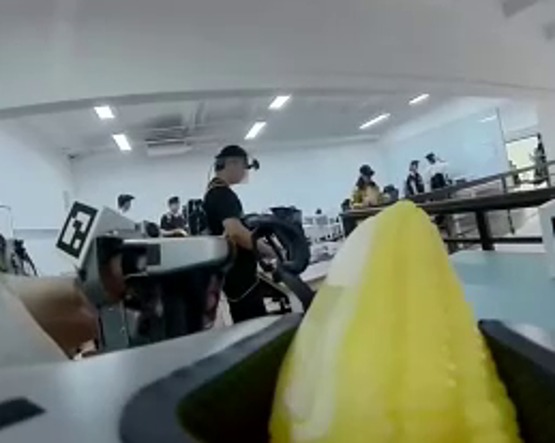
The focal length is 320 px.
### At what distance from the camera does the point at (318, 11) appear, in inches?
I'd estimate 109.7 in.

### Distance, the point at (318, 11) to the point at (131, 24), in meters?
About 1.695 m.

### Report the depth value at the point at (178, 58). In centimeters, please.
Estimated at 251.8 cm.

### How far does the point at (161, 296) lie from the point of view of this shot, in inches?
Its depth is about 12.3 in.

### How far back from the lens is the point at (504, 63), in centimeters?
347.0 cm from the camera.

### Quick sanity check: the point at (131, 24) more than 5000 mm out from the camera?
Nope

